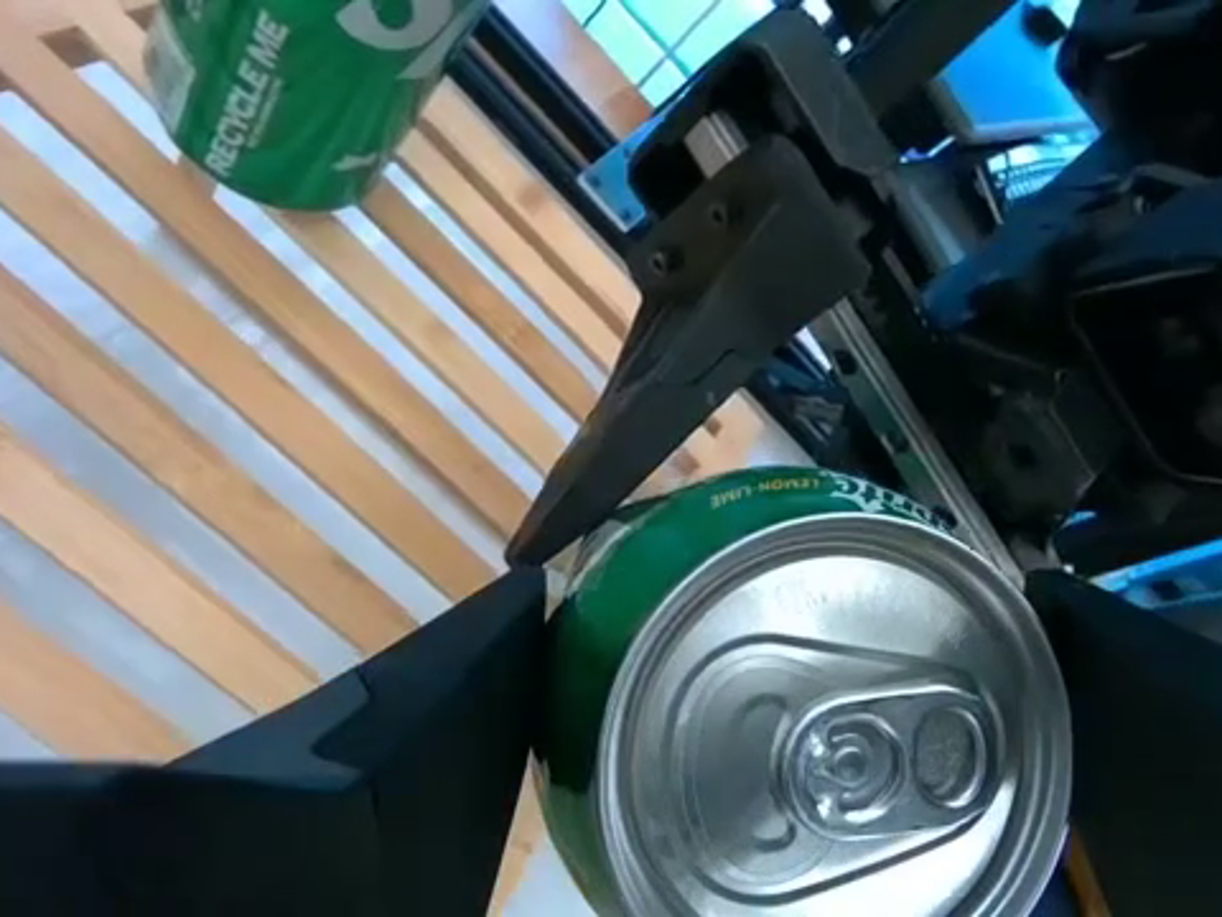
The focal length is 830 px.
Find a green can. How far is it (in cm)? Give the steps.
Location: (803, 750)
Opposite edges: (548, 692), (1062, 692)
Apparent size = 1062 - 548 = 514 px
Real size: about 5.5 cm
Depth = focal length * real size / apparent size = 830 * 5.5 / 514 = 8.9 cm
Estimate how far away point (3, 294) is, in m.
0.183
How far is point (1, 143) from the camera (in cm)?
19.6
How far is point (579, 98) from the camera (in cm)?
61.7
